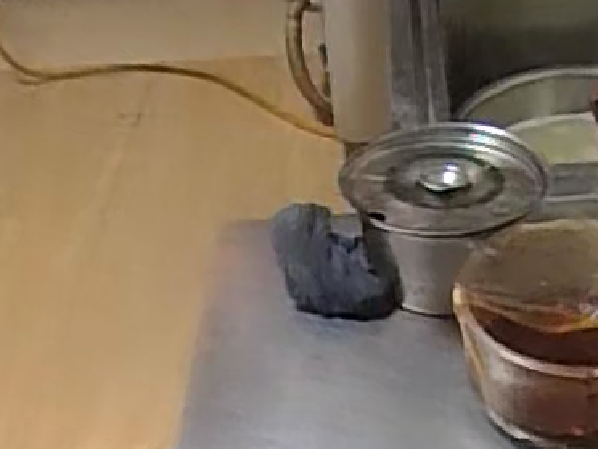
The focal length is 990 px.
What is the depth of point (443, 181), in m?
0.836
